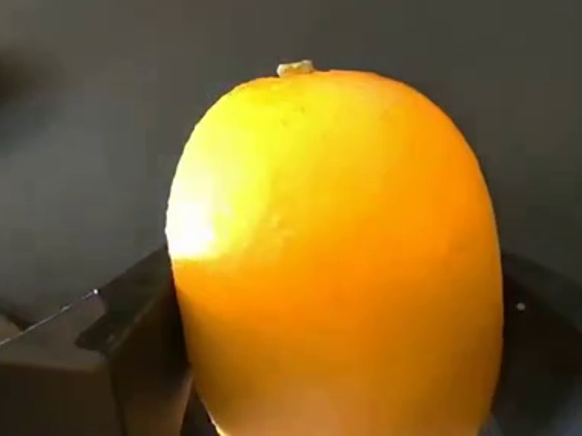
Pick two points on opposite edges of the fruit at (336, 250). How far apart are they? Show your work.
True span ~ 5.1 cm
Opposite edges: (169, 250), (500, 250)
Span in pixels = 500 - 169 = 331 px
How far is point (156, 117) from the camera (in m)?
0.222
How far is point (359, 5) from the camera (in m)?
0.193
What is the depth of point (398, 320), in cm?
6.5
